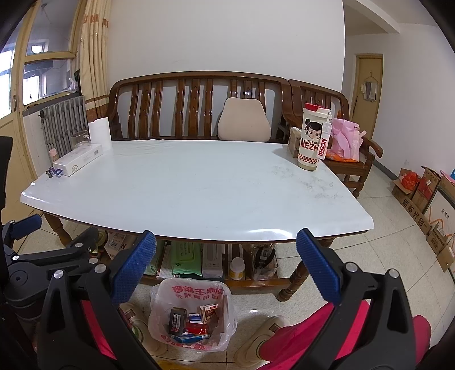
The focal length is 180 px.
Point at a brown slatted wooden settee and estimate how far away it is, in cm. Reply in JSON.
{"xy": [196, 105], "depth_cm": 136.6}
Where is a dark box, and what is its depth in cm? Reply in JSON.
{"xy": [177, 317], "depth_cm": 43.8}
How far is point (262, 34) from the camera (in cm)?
112.1
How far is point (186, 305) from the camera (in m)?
0.504
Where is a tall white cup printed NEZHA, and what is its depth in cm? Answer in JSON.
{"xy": [312, 139], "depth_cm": 43.3}
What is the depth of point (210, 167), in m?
0.477
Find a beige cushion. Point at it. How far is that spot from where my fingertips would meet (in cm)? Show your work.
Where the fingertips would meet: pixel (228, 231), depth ≈ 12.9 cm
Beige cushion: pixel (244, 119), depth ≈ 128.8 cm
Ahead = object depth − fingertip depth = 128.8 − 12.9 = 115.9 cm
Right of the fingertips ≈ 12.8 cm
Down from the fingertips ≈ -52.8 cm
Total distance = √(ahead² + right² + down²) = √(115.9² + 12.8² + (-52.8)²) = 128.0 cm
